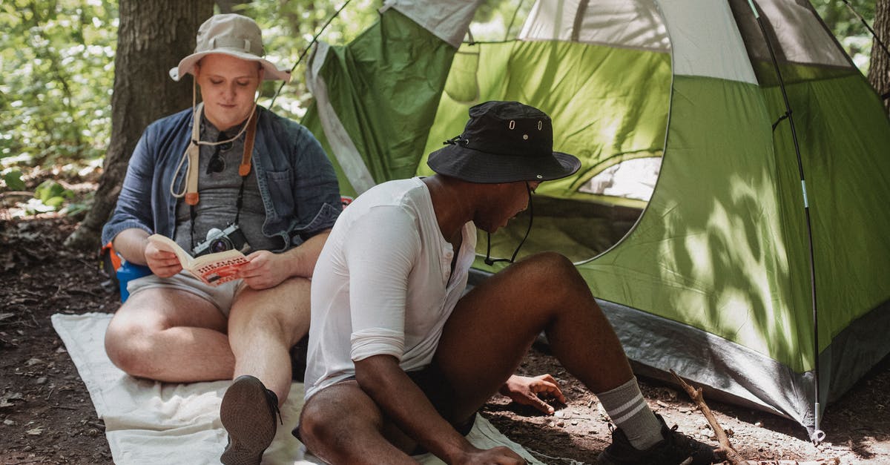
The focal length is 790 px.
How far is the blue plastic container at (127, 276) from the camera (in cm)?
260.7
